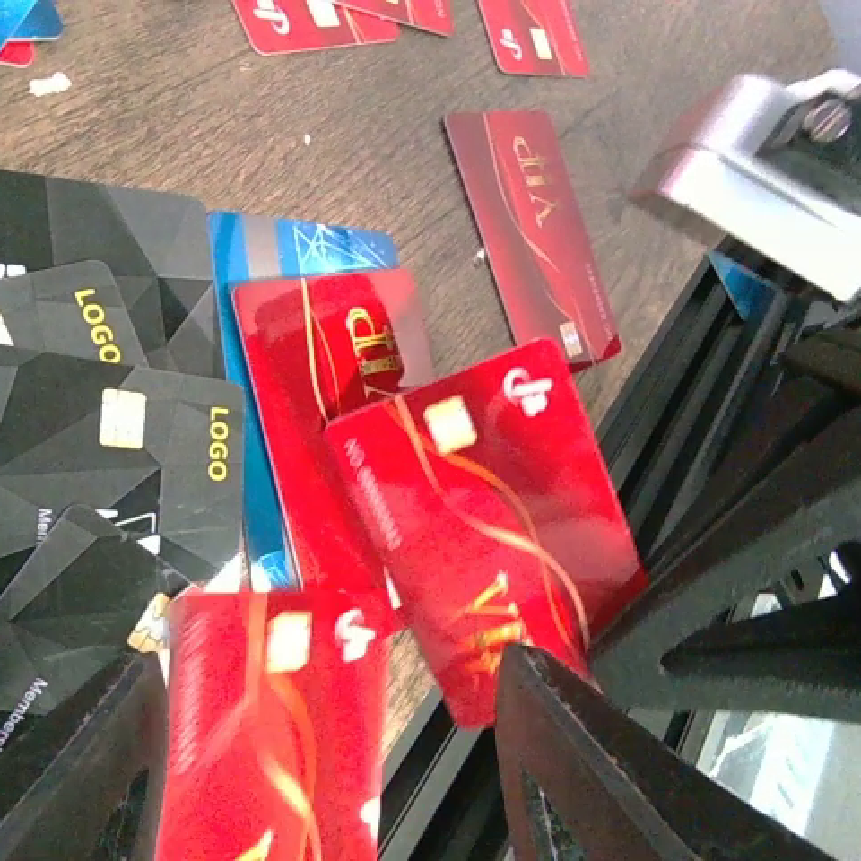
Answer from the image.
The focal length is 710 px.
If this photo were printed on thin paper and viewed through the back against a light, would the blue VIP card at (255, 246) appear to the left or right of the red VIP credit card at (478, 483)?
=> right
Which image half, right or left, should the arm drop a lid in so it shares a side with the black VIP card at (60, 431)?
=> left
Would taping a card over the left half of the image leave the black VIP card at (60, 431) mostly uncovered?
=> no
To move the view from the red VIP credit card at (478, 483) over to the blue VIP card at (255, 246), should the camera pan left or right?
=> left
